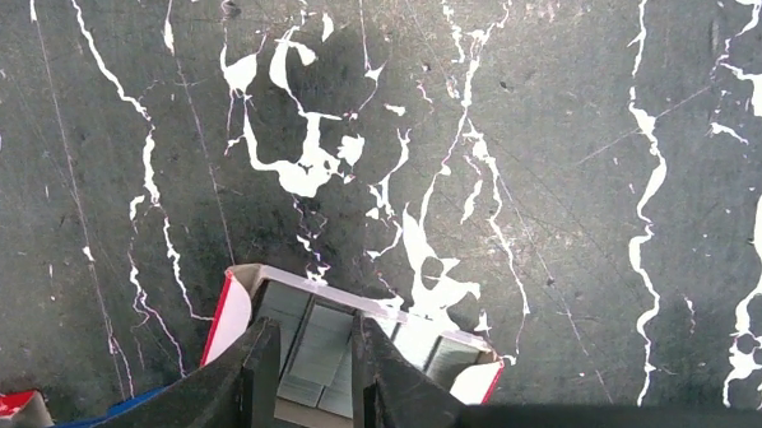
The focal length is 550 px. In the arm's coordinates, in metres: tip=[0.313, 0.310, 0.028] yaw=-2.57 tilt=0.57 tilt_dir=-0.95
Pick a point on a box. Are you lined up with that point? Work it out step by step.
Box: pixel (311, 310)
Going straight down, the gripper lands at: (313, 325)
Offset right in the image: about 0.000 m
Offset up in the image: about 0.004 m
Image right, in the arm's axes = (cos(yaw), sin(yaw)) = (cos(-2.57), sin(-2.57)) = (-0.841, -0.541)
Image up, in the arm's axes = (-sin(yaw), cos(yaw)) = (0.541, -0.841)
Move = offset right * image right + offset up * image up = 0.000 * (-0.841, -0.541) + 0.004 * (0.541, -0.841) = (0.002, -0.003) m
Target = tip + move = (0.313, 0.310) + (0.002, -0.003) = (0.315, 0.307) m
Length of the move = sqrt(0.002^2 + (-0.003)^2) = 0.004 m
Lined up (within 0.02 m)? 0.004 < 0.02, so yes
